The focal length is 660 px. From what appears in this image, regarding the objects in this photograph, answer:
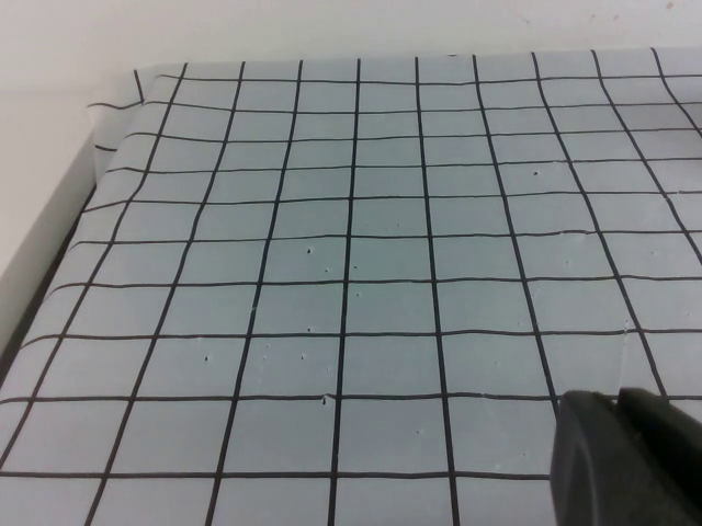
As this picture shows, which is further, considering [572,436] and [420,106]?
[420,106]

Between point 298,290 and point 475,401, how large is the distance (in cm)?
11.6

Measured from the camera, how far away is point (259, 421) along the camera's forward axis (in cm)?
29.9

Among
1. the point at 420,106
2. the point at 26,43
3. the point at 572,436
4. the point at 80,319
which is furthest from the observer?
the point at 26,43

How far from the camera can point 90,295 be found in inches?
14.60

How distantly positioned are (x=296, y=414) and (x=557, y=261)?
172 mm

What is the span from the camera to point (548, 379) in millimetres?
308

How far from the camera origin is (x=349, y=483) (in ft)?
0.899

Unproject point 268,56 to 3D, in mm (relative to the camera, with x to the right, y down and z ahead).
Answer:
(-68, -186, 574)

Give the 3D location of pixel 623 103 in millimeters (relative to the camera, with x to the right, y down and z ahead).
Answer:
(207, -126, 500)

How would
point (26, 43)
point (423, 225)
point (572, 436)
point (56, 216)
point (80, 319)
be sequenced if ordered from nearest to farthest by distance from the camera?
point (572, 436) < point (80, 319) < point (423, 225) < point (56, 216) < point (26, 43)

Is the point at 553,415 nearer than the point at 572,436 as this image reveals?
No

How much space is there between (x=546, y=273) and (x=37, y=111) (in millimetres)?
439

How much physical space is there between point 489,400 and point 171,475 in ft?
0.468

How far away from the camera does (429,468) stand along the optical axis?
0.277 m

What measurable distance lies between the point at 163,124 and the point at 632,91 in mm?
362

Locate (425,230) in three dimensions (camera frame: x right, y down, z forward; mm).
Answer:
(47, -25, 398)

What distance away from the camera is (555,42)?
1.829 ft

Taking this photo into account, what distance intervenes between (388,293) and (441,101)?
0.733ft

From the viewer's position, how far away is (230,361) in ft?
1.074

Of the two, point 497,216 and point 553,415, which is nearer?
point 553,415

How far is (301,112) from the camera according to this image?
52.2cm

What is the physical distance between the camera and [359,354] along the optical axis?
1.069ft
